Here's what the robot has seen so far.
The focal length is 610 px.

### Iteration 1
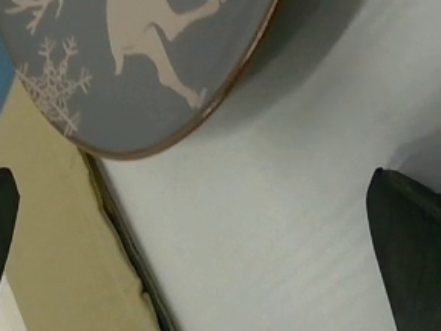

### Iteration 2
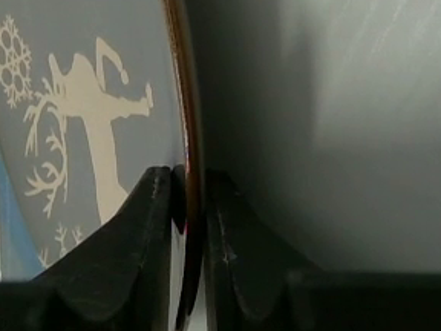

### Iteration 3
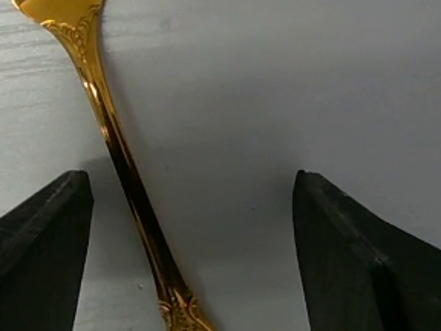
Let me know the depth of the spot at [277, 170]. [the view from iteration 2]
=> 130 millimetres
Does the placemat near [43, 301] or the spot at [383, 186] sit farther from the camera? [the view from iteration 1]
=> The placemat near [43, 301]
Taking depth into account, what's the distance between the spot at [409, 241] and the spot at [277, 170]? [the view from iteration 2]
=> 35 millimetres
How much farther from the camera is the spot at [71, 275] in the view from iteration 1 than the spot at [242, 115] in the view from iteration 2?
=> 162 millimetres
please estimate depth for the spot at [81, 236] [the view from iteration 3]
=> 141 millimetres
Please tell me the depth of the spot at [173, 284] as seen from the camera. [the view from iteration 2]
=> 133 millimetres
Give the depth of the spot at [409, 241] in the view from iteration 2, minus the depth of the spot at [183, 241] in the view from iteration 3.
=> -52 millimetres
